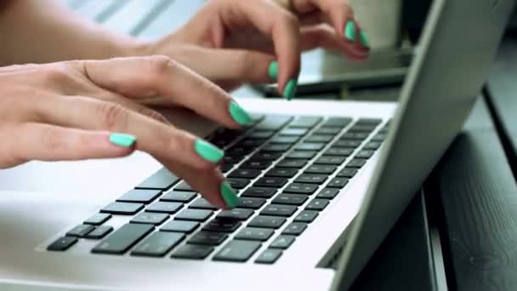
**What depth would a depth sensor at the camera report for the black keycap located at (122, 239)?**
Depth: 26.5 in.

**Compute the depth of pixel (22, 85) in camera coordinates.**
29.3 in.

**Is the distance from the camera to pixel (323, 151) greater than the distance to pixel (112, 228)? (yes/no)**
yes

**What's the distance from my viewpoint to the laptop keyboard?**
That's 30.1 in.

**What's the distance from my viewpoint to pixel (217, 235)?**
Approximately 26.4 in.

